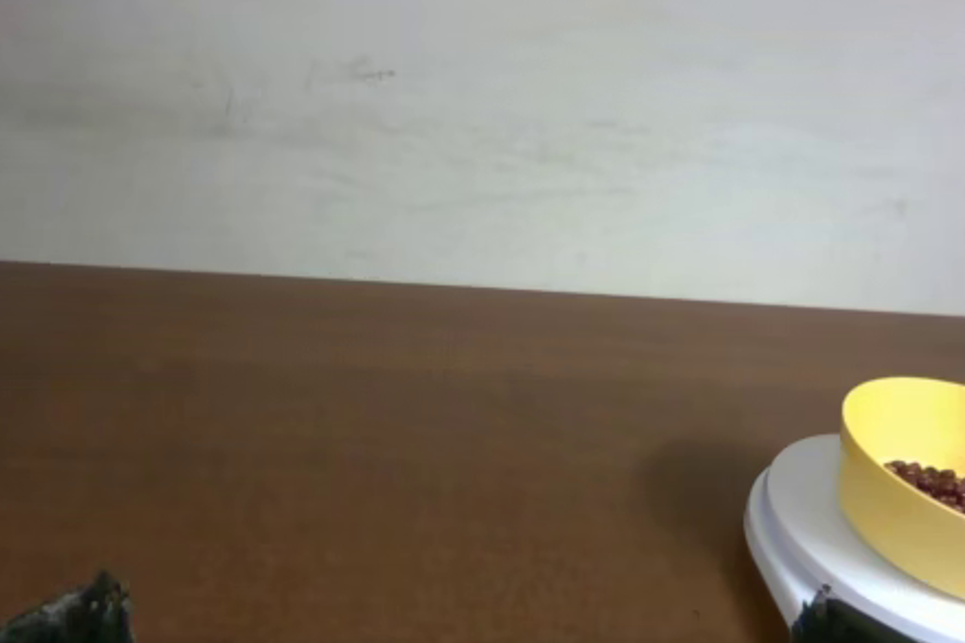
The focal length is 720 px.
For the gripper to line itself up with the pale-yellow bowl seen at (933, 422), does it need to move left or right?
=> right
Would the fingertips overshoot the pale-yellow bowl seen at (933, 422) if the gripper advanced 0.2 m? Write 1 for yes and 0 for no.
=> 0
